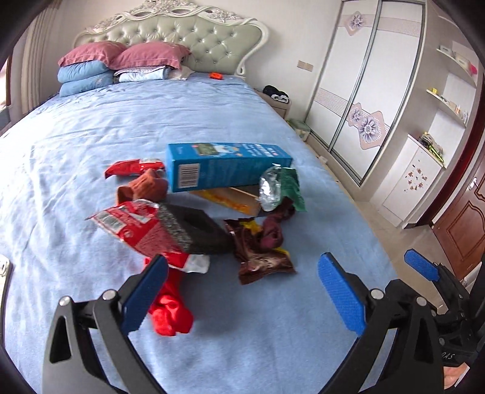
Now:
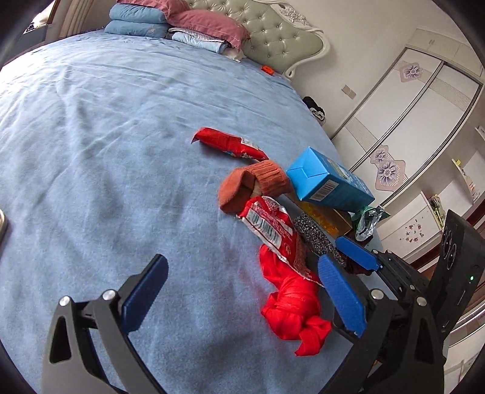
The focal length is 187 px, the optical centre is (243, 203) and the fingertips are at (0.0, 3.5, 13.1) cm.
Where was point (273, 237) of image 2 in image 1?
[115, 226]
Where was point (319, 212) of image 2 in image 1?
[222, 195]
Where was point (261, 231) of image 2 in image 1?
[103, 223]
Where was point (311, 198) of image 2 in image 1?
[180, 187]
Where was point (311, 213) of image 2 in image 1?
[214, 199]
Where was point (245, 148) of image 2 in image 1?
[144, 165]
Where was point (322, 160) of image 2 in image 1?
[175, 149]
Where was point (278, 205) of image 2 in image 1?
[149, 203]
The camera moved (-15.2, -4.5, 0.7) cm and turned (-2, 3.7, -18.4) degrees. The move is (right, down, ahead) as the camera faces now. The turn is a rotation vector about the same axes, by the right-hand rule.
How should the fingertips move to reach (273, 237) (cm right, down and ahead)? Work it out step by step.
Same point in image 1: (115, 226)
Lens distortion: too large to triangulate
Depth ≈ 12.9 cm
Right of the camera = (x - centre x) × depth / focal length = (273 - 243) × 12.9 / 187 = 2.1 cm
Down from the camera = (y - centre y) × depth / focal length = (237 - 203) × 12.9 / 187 = 2.3 cm
From the fingertips = (right, down, depth) - fingertips = (2.1, 2.3, 12.9) - (0.0, 3.5, 13.1) = (2.1, -1.2, -0.2) cm
Between the fingers? maybe
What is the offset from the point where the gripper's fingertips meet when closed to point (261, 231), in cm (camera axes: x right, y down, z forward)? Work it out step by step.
Same point in image 1: (103, 223)
Lens distortion: too large to triangulate
Depth ≈ 12.4 cm
Right of the camera = (x - centre x) × depth / focal length = (261 - 243) × 12.4 / 187 = 1.2 cm
Down from the camera = (y - centre y) × depth / focal length = (231 - 203) × 12.4 / 187 = 1.9 cm
From the fingertips = (right, down, depth) - fingertips = (1.2, 1.9, 12.4) - (0.0, 3.5, 13.1) = (1.2, -1.6, -0.7) cm
Between the fingers? maybe
